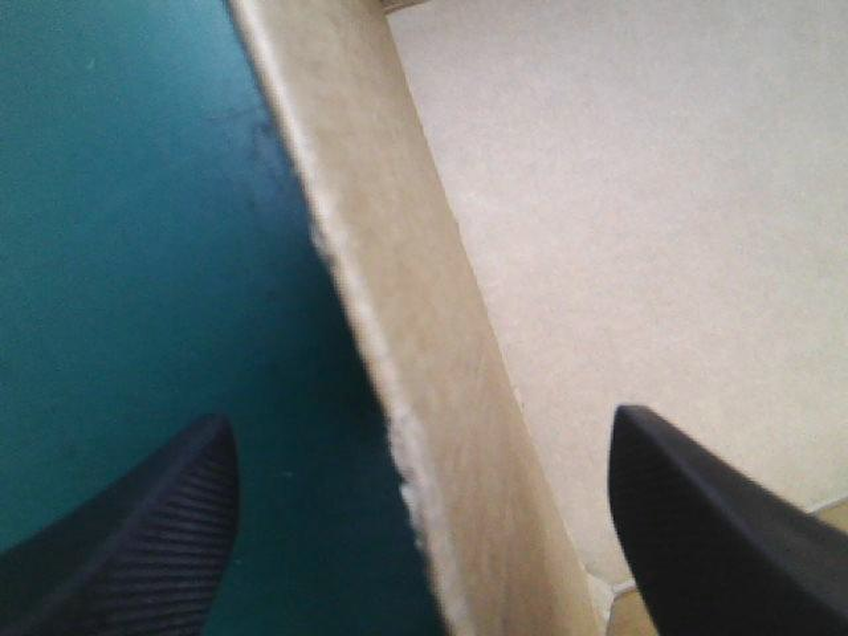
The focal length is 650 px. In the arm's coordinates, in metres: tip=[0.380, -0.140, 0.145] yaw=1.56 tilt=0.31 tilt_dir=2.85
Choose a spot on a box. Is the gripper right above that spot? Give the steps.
Box: at (578, 202)
Where the gripper would land: (427, 457)
Offset right in the picture ≈ 0.049 m
Offset up in the picture ≈ 0.050 m
Picture right, in the arm's axes = (cos(yaw), sin(yaw)) = (cos(1.56), sin(1.56)) = (0.011, 1.000)
Picture up, in the arm's axes = (-sin(yaw), cos(yaw)) = (-1.000, 0.011)
Move = offset right × picture right + offset up × picture up = 0.049 × (0.011, 1.000) + 0.050 × (-1.000, 0.011) = (-0.049, 0.050) m
New position = tip + move = (0.380, -0.140) + (-0.049, 0.050) = (0.331, -0.090) m
Distance to move = √((-0.049)² + 0.050²) = 0.070 m
Lined up (within 0.02 m)? 0.070 ≥ 0.02, so no
